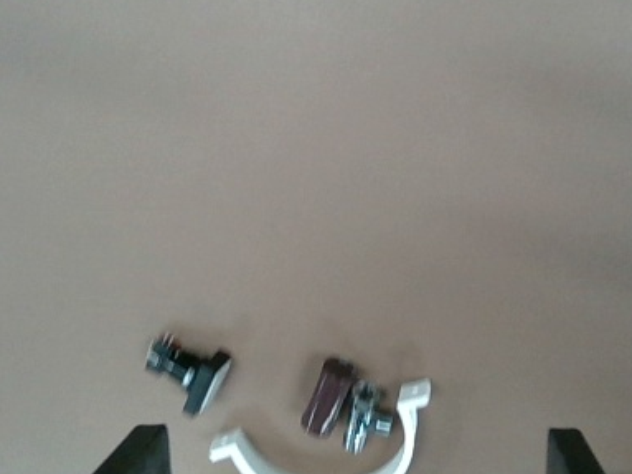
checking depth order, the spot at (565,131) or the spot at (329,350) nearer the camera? the spot at (565,131)
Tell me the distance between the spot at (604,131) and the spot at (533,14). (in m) 0.096 meters
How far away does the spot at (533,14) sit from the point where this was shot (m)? 0.408 meters
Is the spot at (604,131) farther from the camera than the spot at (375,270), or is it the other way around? the spot at (375,270)
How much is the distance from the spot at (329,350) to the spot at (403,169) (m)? 0.167 meters
